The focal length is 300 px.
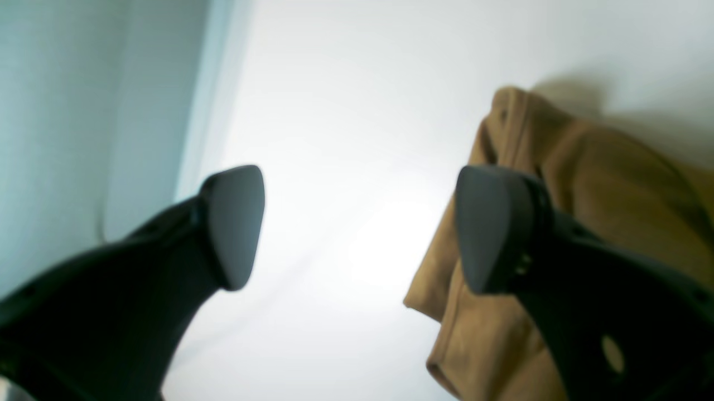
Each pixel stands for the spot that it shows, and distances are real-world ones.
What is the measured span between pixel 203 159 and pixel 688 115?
547 millimetres

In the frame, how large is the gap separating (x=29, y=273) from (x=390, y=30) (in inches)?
24.64

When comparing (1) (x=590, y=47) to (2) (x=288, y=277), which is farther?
(2) (x=288, y=277)

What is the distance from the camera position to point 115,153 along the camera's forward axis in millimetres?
466

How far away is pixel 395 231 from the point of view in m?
0.263

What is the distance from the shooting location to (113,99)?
436 millimetres

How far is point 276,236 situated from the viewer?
0.363 metres

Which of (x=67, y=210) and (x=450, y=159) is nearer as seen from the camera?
(x=450, y=159)

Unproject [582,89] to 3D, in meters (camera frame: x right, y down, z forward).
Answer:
(0.136, -0.071, 0.187)

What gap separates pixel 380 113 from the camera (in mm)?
276

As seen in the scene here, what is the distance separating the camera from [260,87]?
15.29 inches

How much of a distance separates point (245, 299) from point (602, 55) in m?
0.437

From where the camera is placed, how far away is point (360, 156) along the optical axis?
0.944ft

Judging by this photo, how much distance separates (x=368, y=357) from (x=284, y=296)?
0.129 m

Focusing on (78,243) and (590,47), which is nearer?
(590,47)

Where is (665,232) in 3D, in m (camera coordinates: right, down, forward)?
(0.149, 0.014, 0.147)

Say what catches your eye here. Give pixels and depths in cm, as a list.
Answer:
- t-shirt (585, 184): 16.8 cm

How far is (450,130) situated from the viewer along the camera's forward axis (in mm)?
235
